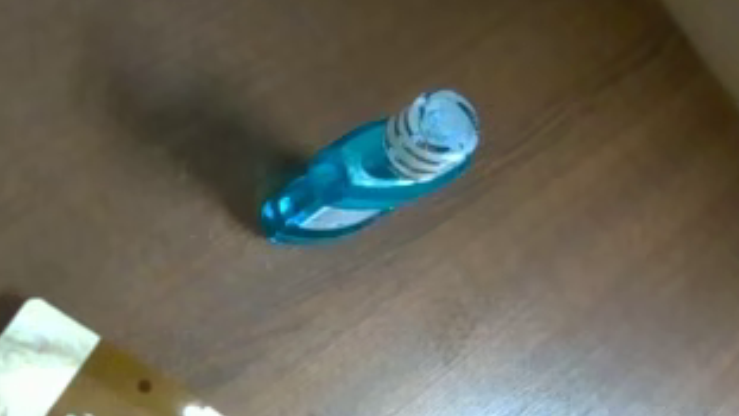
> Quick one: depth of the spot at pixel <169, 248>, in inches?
17.5
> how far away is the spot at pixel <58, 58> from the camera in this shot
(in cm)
44.5
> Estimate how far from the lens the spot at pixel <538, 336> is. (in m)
0.519
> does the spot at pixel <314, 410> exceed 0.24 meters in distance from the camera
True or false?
true
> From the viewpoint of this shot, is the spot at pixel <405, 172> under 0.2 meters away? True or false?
false
